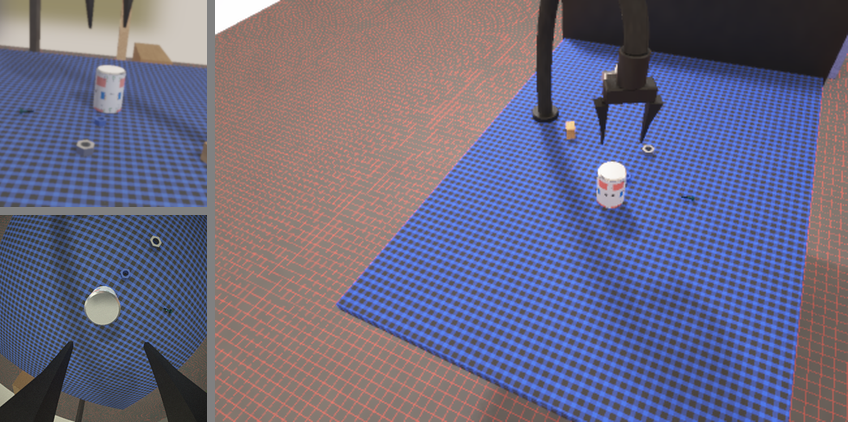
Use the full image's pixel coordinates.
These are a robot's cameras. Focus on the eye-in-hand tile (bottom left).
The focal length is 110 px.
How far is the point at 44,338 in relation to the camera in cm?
38.7

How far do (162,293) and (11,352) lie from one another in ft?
2.377

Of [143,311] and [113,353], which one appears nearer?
[143,311]

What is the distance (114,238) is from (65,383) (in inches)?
25.01

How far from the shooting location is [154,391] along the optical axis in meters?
1.853

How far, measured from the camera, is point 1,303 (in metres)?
0.338

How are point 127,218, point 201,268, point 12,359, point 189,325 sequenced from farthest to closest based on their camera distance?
1. point 12,359
2. point 189,325
3. point 201,268
4. point 127,218

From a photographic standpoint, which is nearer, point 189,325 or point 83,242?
point 83,242

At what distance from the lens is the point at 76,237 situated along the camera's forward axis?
25.8 centimetres

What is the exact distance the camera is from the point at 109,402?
0.545 m

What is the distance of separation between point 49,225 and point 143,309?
40.4 centimetres

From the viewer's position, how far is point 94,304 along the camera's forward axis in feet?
0.719

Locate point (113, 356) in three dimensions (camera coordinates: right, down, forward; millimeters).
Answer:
(36, 144, 404)

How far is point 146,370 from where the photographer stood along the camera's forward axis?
42.9 centimetres

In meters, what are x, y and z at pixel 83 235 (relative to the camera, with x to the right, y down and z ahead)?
(-0.055, -0.235, 0.257)

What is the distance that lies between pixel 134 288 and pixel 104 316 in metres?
0.147

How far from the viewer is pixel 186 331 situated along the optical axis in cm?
35.7
